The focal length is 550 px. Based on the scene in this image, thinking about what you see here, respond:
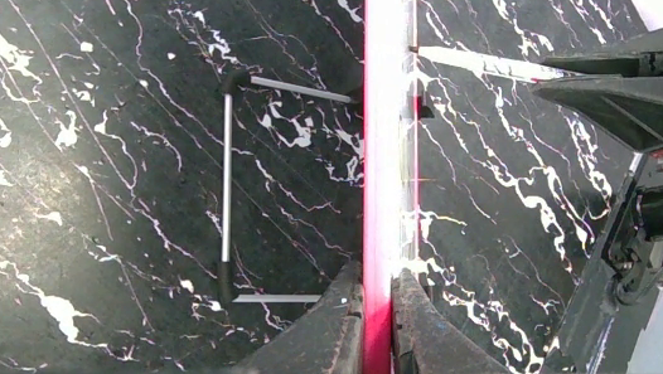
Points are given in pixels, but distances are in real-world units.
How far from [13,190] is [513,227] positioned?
39.8 cm

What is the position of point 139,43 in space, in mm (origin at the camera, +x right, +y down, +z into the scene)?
(-118, -88, 354)

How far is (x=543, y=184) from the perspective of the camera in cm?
54.1

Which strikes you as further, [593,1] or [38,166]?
[593,1]

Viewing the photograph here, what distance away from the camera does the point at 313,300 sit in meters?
0.381

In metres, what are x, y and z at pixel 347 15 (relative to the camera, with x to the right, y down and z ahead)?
(0.014, -0.137, 0.444)

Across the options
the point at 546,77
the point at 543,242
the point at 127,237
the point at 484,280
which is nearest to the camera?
the point at 546,77

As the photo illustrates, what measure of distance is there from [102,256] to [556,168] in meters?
0.439

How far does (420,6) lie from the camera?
0.488 m

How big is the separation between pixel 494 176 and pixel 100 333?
0.353m

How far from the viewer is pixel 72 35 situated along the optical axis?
33.5cm

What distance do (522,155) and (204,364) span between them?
358 millimetres

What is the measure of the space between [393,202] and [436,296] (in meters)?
0.340

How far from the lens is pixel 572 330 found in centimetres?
52.8

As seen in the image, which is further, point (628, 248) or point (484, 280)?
point (628, 248)

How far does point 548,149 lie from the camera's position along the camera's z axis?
21.79 inches

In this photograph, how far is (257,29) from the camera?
1.309 ft

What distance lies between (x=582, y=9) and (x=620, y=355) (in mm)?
406

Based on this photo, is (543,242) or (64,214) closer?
(64,214)

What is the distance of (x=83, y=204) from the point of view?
12.66 inches

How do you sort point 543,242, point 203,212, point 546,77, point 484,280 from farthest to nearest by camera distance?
point 543,242
point 484,280
point 203,212
point 546,77

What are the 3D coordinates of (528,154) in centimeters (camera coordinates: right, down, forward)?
(20.0, -3.3, 53.5)

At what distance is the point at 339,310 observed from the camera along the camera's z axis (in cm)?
10.5
